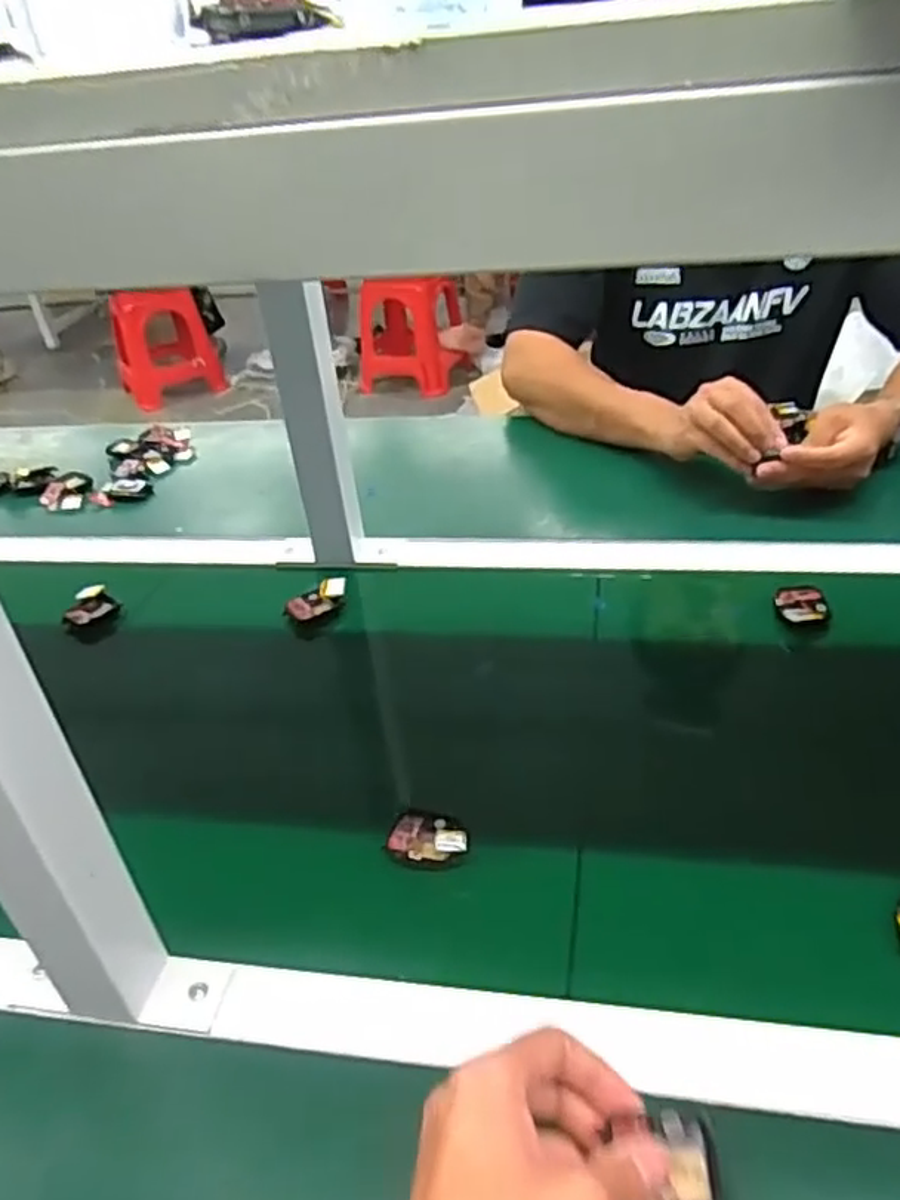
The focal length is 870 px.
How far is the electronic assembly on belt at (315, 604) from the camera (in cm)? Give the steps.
Edges: (286, 616), (346, 579)
Physical size: about 6.1 cm
Apparent size = sqrt((346 - 286)^2 + (616 - 579)^2) = 70 px
Depth = focal length * physical size / apparent size = 870 * 6.1 / 70 = 75.8 cm
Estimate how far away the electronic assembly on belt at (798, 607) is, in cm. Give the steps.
Edges: (774, 607), (829, 607)
Physical size: about 4.3 cm
Apparent size = 829 - 774 = 55 px
Depth = focal length * physical size / apparent size = 870 * 4.3 / 55 = 68.0 cm
